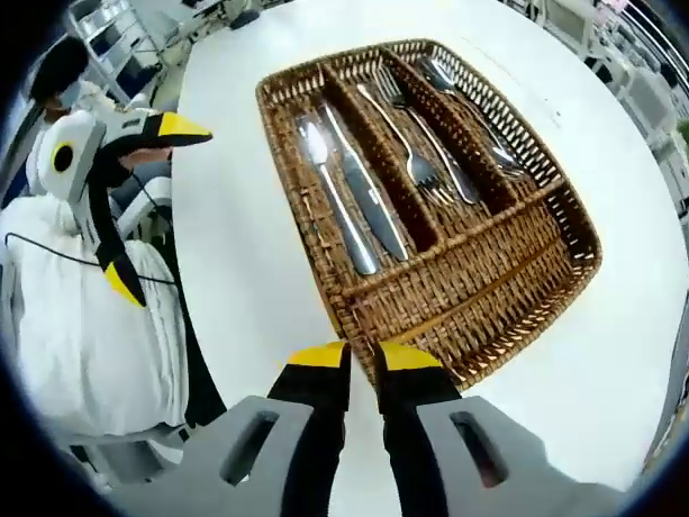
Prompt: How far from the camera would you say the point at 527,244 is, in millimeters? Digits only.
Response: 182

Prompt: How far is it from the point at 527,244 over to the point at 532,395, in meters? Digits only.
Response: 0.160

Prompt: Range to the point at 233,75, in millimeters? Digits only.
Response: 291

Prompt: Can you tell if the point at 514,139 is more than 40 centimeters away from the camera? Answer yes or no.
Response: No

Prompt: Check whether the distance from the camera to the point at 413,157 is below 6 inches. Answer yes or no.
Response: No

